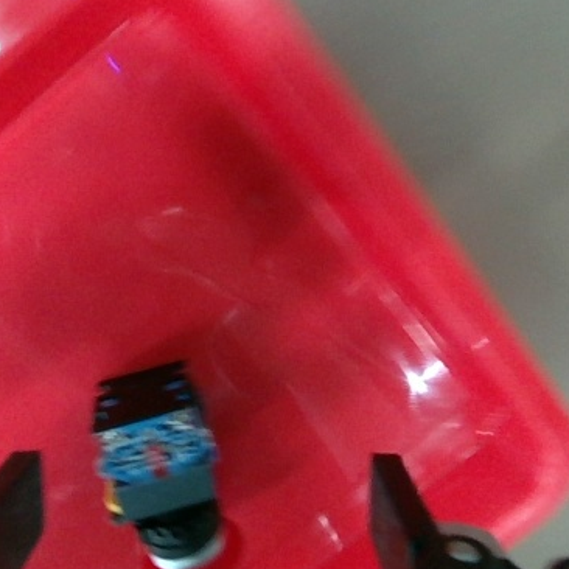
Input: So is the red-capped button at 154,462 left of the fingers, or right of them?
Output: left
